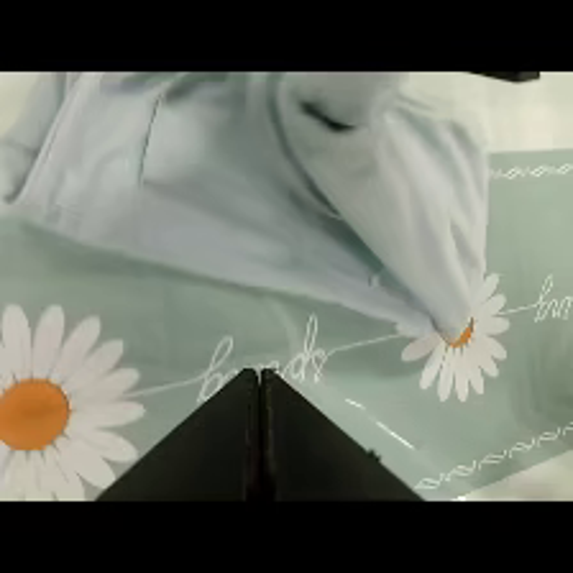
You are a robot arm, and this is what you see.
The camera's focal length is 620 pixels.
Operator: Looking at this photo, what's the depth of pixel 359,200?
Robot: 44.5 cm.
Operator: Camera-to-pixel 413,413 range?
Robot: 45.2 cm.
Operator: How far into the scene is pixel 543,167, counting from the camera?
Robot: 54.7 cm.
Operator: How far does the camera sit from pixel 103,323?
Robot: 34.8 cm.
